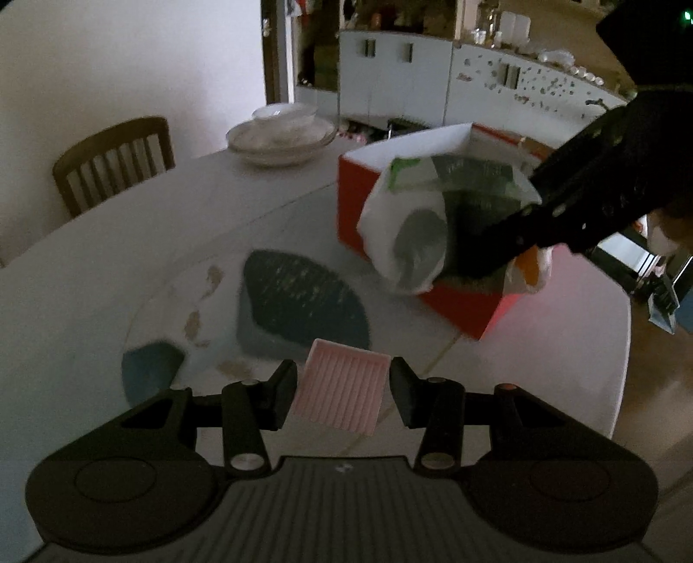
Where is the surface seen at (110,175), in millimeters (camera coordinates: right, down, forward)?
(-820, -407, 860)

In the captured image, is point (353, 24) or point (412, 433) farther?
point (353, 24)

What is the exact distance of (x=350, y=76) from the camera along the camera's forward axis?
214.0cm

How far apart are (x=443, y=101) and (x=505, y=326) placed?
2005 mm

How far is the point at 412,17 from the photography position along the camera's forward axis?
1658mm

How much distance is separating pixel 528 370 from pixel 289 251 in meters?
0.287

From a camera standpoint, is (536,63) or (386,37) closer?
(536,63)

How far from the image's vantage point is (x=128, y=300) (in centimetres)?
31.1

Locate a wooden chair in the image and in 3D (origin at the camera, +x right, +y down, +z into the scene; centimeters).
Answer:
[113,162], at (-80.6, -44.9, 84.9)

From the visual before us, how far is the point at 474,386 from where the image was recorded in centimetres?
25.9

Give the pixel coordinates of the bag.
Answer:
[433, 216]

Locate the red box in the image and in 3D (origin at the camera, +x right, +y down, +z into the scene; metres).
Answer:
(352,198), at (0.008, -0.096, 0.328)

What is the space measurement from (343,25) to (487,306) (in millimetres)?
2677

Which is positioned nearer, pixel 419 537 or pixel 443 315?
pixel 419 537

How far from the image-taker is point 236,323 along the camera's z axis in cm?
29.7

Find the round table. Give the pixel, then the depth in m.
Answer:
[108, 269], 0.346 m

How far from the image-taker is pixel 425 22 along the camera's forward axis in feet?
5.155

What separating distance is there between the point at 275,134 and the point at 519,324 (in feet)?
1.563

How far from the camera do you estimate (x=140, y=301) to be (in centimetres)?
31.1

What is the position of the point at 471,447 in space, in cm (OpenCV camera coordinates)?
(10.0, 12.2, 22.1)

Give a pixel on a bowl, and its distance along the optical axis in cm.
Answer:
(282, 136), 51.2 cm

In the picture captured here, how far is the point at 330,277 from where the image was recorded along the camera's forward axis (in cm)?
34.4

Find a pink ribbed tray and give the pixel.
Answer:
(340, 392)
